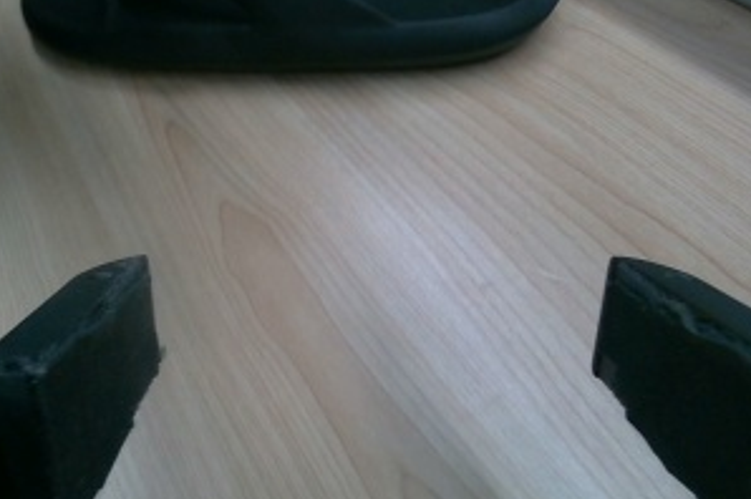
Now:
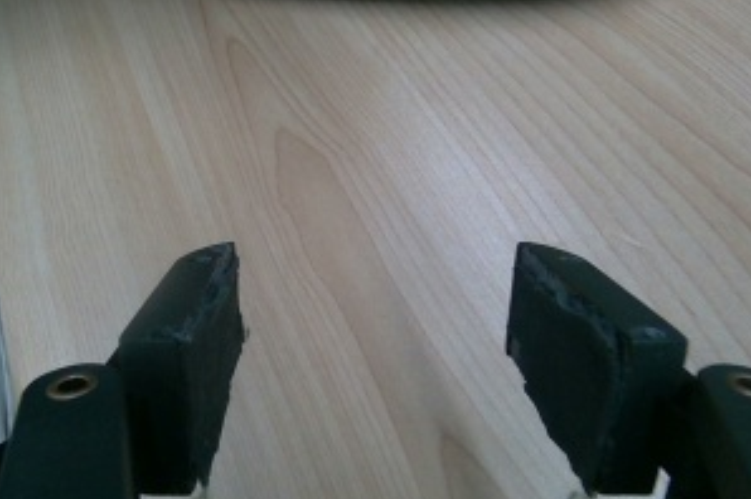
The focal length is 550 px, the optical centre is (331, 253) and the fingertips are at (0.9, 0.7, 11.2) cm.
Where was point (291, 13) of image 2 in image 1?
[225, 96]
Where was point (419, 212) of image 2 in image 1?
[359, 268]
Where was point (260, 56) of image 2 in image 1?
[199, 137]
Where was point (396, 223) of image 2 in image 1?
[339, 279]
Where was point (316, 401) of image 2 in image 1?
[279, 457]
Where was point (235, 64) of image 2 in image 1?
[175, 145]
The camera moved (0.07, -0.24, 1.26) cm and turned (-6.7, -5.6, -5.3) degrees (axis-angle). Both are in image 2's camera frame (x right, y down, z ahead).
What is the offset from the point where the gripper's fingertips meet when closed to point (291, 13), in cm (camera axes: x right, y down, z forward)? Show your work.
Same point in image 1: (225, 96)
Lens distortion: small
With the camera's turn undone = (225, 96) rotated by (6.7, 5.6, 5.3) degrees = (295, 19)
Shift in y = 19 − 13 = 6 px, too small to triangulate
Estimated depth ≈ 24.2 cm
Right of the camera = (x − centre x) × depth ÷ focal length = (291 − 331) × 24.2 ÷ 550 = -1.8 cm
Down from the camera = (y − centre y) × depth ÷ focal length = (13 − 253) × 24.2 ÷ 550 = -10.6 cm
Offset = (right, down, depth) − fingertips = (-1.8, -10.6, 24.2) − (0.9, 0.7, 11.2) = (-2.7, -11.3, 13.0) cm
Between the fingers? no
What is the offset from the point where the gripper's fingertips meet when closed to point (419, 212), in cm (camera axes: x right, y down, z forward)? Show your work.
Same point in image 1: (359, 268)
Lens distortion: small
With the camera's turn undone = (359, 268) rotated by (6.7, 5.6, 5.3) degrees = (415, 208)
Shift in x = 415 − 419 = -4 px, too small to triangulate
Estimated depth ≈ 18.9 cm
Right of the camera = (x − centre x) × depth ÷ focal length = (419 − 331) × 18.9 ÷ 550 = 3.0 cm
Down from the camera = (y − centre y) × depth ÷ focal length = (212 − 253) × 18.9 ÷ 550 = -1.4 cm
Offset = (right, down, depth) − fingertips = (3.0, -1.4, 18.9) − (0.9, 0.7, 11.2) = (2.1, -2.1, 7.7) cm
Between the fingers? no
